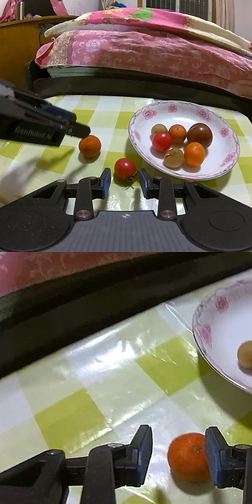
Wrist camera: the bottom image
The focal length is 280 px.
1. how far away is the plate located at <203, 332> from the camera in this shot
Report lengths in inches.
Estimated at 10.0 in.
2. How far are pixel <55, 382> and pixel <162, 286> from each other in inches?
Just about 6.4 in.
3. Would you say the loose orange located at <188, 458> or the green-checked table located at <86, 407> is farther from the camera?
My answer is the green-checked table.
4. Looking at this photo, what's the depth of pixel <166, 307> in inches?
Its depth is about 12.2 in.
